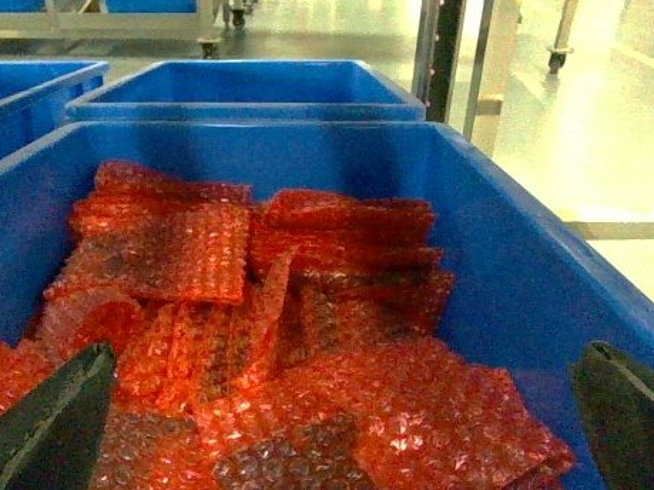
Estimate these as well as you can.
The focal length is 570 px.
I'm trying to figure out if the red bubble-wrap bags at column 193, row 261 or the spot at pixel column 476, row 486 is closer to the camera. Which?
spot at pixel column 476, row 486
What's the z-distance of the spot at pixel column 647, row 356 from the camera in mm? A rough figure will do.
204
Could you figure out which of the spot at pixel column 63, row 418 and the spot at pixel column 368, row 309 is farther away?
spot at pixel column 368, row 309
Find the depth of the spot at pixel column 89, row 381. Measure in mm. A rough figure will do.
84
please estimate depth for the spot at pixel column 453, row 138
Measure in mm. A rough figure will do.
480
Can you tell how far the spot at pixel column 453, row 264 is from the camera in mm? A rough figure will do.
434
